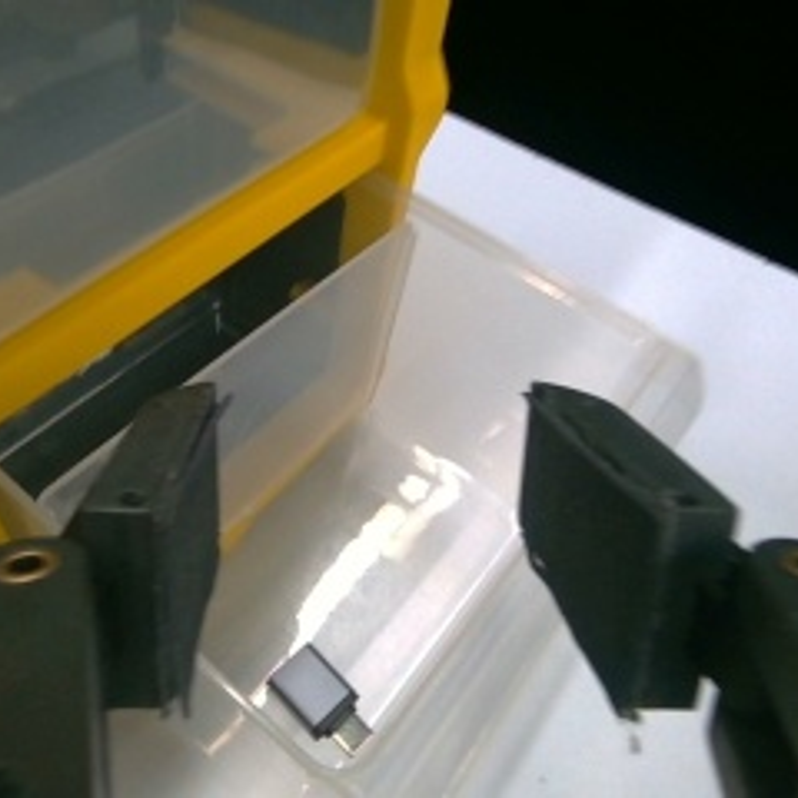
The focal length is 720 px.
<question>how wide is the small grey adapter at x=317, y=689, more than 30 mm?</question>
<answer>No</answer>
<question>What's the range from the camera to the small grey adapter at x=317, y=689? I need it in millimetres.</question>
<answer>174 mm</answer>
